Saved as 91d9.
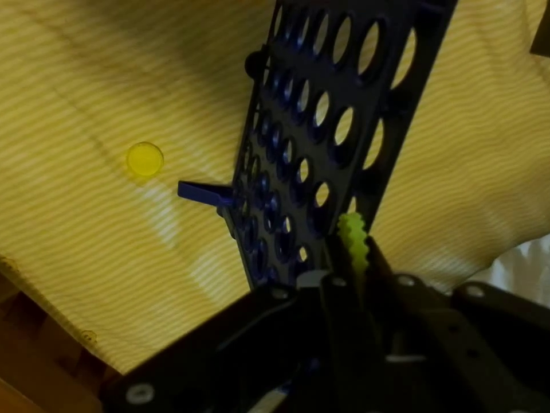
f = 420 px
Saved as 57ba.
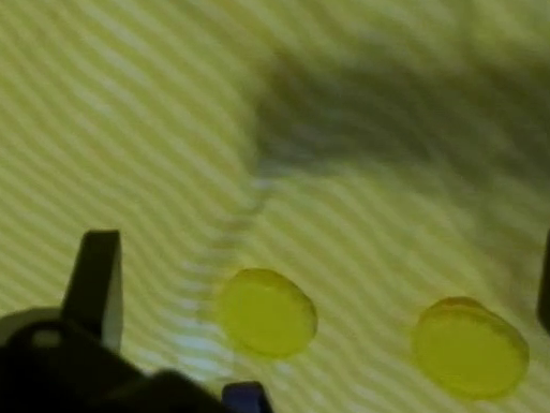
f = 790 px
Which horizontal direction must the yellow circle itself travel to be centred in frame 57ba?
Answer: left
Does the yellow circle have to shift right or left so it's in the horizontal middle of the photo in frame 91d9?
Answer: right
